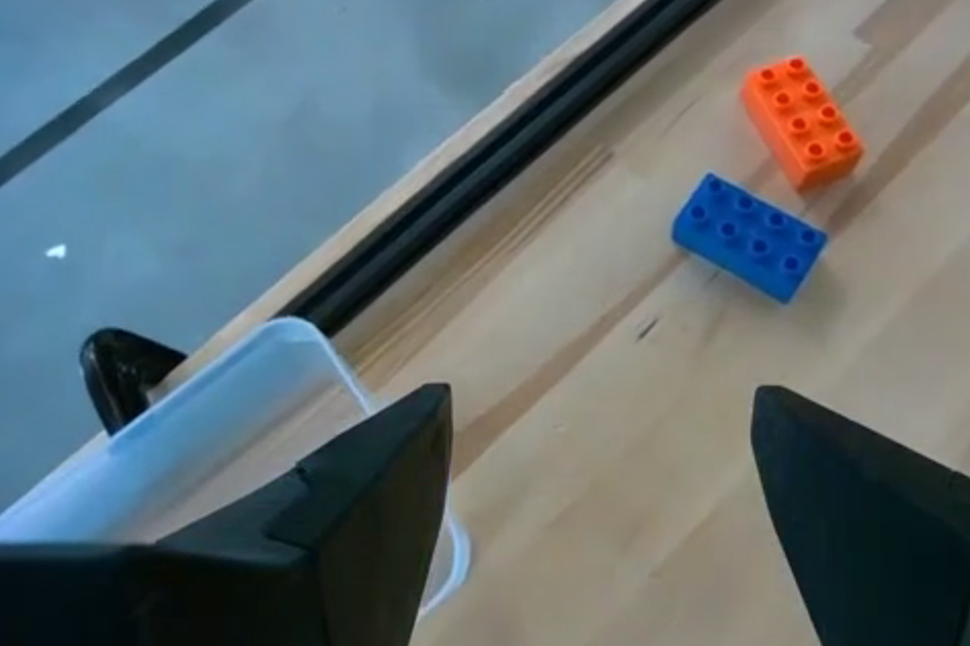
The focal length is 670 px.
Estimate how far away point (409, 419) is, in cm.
9.0
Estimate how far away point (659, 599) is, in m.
0.274
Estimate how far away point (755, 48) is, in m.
0.365
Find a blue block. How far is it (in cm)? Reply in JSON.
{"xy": [739, 232], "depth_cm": 30.5}
